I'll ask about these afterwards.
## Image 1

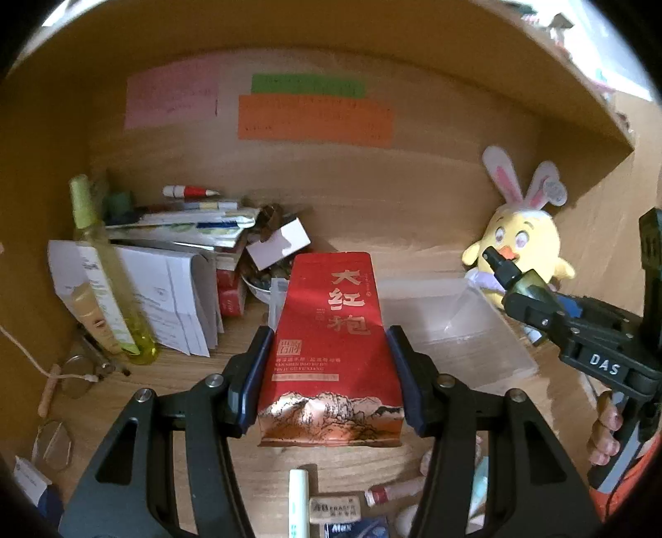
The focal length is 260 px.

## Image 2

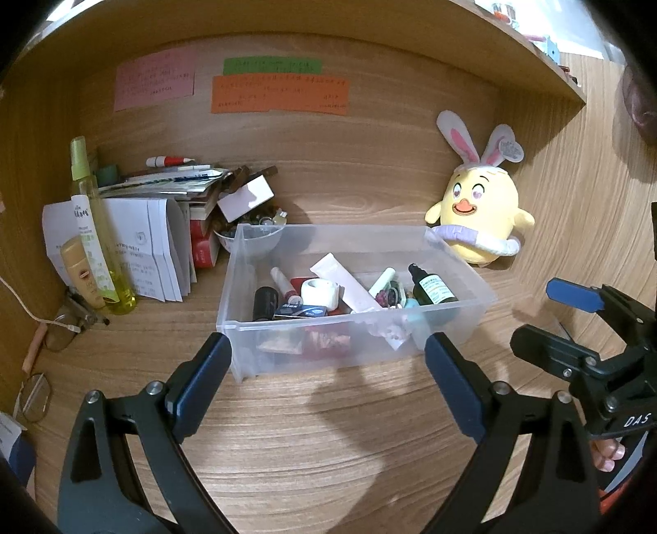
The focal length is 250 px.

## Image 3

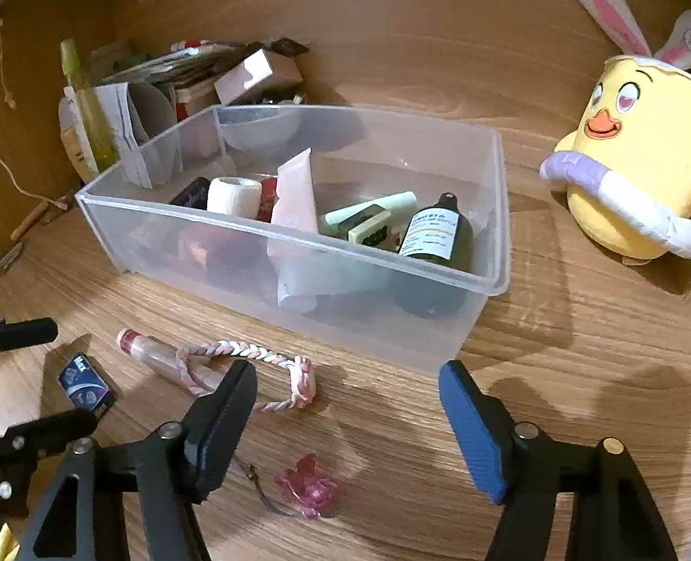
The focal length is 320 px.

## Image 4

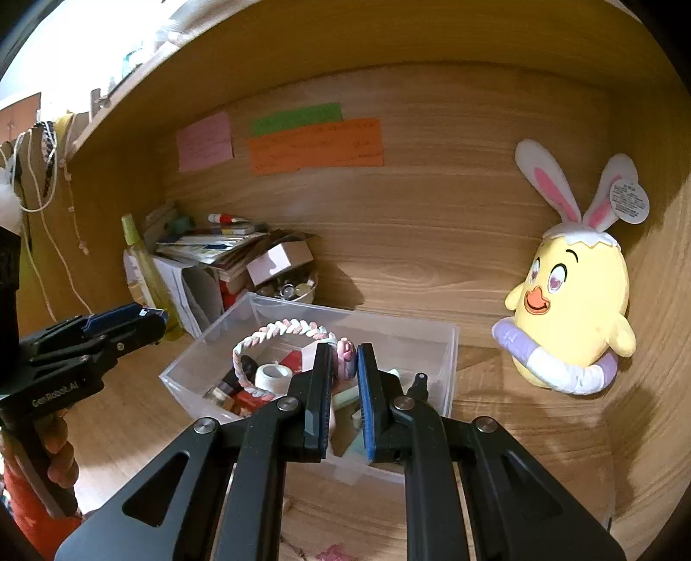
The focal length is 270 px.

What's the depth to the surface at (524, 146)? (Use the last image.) The camera is separated from the surface at (524, 146) by 22.0 cm.
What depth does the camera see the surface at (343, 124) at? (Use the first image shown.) Seen from the camera, the surface at (343, 124) lies at a depth of 29.9 cm.
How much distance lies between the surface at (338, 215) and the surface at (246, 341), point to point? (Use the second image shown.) Between the surface at (338, 215) and the surface at (246, 341), the distance is 31.6 cm.
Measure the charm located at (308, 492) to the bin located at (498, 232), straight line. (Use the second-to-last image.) Going straight from the charm located at (308, 492) to the bin located at (498, 232) covers 13.1 cm.
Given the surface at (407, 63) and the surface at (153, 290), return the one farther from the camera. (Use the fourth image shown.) Comparing how far the surface at (407, 63) and the surface at (153, 290) are from the camera, the farther is the surface at (153, 290).
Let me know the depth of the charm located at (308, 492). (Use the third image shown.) Along the camera's viewing axis, the charm located at (308, 492) is 11.3 cm out.
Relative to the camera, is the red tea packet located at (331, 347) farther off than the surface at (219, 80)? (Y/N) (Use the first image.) N.
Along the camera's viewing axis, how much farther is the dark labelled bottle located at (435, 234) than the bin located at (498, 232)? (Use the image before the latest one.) How much farther the dark labelled bottle located at (435, 234) is than the bin located at (498, 232) from the camera: 4.6 cm.
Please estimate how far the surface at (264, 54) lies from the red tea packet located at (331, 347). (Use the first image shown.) distance from the surface at (264, 54) to the red tea packet located at (331, 347) is roughly 33.8 cm
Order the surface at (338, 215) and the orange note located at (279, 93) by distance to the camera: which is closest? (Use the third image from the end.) Comparing how far the surface at (338, 215) and the orange note located at (279, 93) are from the camera, the nearer is the orange note located at (279, 93).
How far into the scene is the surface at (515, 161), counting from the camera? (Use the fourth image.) The distance between the lens and the surface at (515, 161) is 24.3 cm.
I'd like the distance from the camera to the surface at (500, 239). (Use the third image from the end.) The camera depth at the surface at (500, 239) is 32.2 cm.
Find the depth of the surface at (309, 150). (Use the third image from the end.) The surface at (309, 150) sits 37.0 cm from the camera.
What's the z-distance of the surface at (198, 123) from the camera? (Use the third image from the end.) Seen from the camera, the surface at (198, 123) lies at a depth of 30.1 cm.
